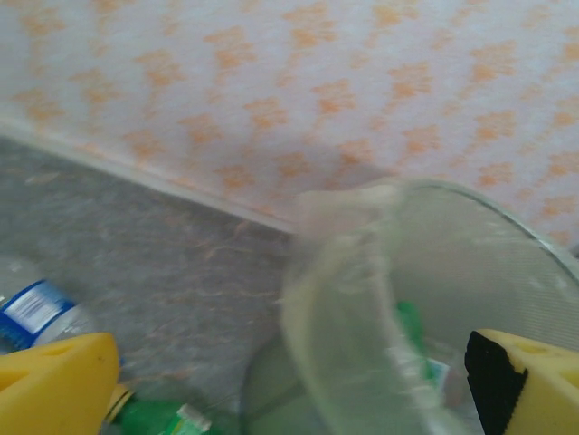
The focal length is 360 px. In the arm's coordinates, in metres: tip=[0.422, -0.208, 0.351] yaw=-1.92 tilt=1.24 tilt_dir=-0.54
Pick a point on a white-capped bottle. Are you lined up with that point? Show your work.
White-capped bottle: pixel (39, 316)
Spot straight below the gripper: below the picture
Gap right in the picture: about -0.107 m
Gap up in the picture: about 0.110 m
Picture right, in the arm's axes = (cos(yaw), sin(yaw)) = (cos(-1.92), sin(-1.92)) = (-0.342, -0.940)
Picture up, in the arm's axes = (-sin(yaw), cos(yaw)) = (0.940, -0.342)
Move = gap right * picture right + gap up * picture up = -0.107 * (-0.342, -0.940) + 0.110 * (0.940, -0.342) = (0.140, 0.063) m
Goal = tip + move = (0.422, -0.208) + (0.140, 0.063) = (0.562, -0.145) m
Distance to move = sqrt(0.140^2 + 0.063^2) = 0.154 m
Lined up (within 0.02 m)? 0.154 >= 0.02, so no
